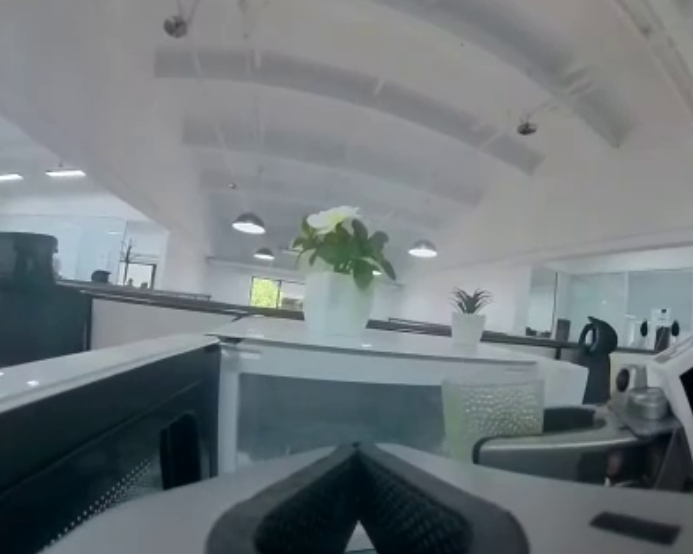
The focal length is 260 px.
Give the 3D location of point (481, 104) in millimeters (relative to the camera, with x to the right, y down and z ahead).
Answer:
(1599, -2125, 2758)

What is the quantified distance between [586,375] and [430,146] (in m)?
4.038

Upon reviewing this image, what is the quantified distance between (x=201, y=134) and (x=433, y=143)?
3.486m

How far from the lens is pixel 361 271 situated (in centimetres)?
28.6

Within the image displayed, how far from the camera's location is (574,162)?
3.040 meters

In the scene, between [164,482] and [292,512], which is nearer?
[292,512]

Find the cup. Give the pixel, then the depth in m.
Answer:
(503, 407), 0.145 m

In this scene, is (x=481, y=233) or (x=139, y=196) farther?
(x=481, y=233)

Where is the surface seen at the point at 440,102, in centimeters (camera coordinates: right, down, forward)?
(113.4, -216.8, 290.6)

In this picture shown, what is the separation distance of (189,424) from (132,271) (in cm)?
539.9

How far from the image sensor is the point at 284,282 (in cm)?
614.8

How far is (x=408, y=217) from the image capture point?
204.46 inches

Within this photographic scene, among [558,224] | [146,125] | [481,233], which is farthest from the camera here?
[481,233]

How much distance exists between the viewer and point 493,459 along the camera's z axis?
0.124 meters

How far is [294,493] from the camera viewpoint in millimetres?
60

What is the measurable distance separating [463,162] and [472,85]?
1355mm

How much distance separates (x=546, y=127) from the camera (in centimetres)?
270.6

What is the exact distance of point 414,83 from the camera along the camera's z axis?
272.0 centimetres
